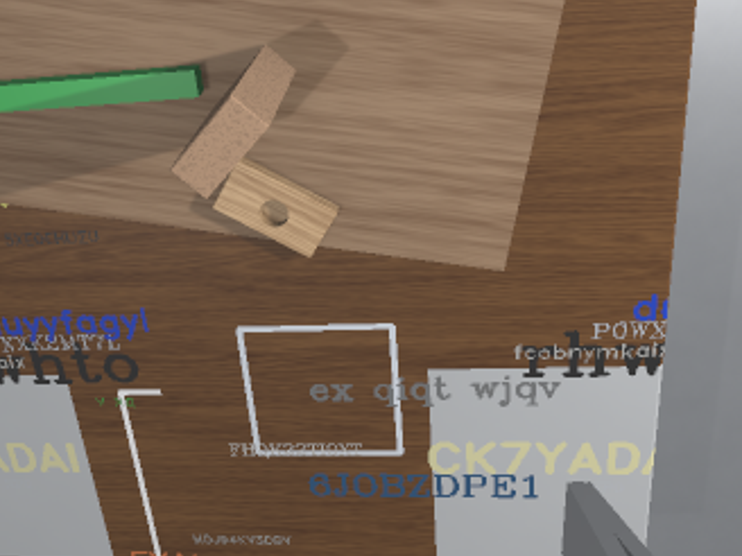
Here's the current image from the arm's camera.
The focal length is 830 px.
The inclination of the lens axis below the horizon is 61 deg.
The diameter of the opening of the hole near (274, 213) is 0.6 inches.
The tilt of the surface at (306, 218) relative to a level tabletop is 0 deg.
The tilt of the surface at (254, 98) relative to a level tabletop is 89 deg.
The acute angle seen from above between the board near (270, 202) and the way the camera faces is 65 deg.
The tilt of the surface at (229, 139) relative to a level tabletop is 0 deg.
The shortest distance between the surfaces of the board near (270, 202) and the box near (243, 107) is 0.5 inches.
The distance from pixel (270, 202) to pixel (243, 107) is 4.8 inches.
